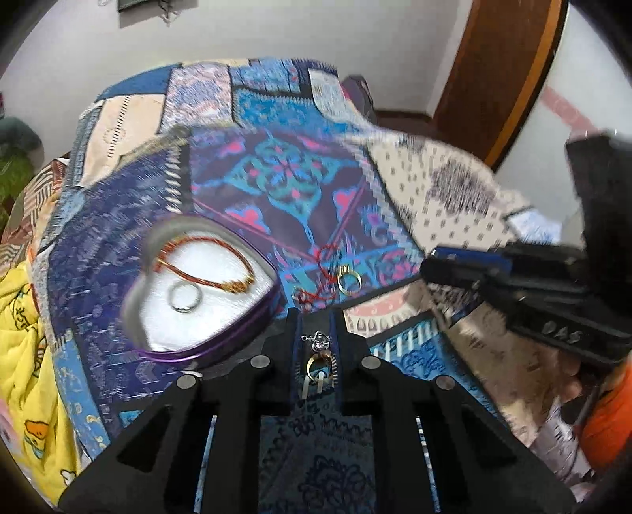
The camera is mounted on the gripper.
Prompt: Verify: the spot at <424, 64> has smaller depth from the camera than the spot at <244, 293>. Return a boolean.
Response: False

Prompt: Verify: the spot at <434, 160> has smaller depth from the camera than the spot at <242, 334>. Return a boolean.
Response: False

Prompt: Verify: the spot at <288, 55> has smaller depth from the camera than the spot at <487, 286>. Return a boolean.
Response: False

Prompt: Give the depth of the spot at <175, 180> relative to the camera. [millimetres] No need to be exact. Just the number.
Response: 196

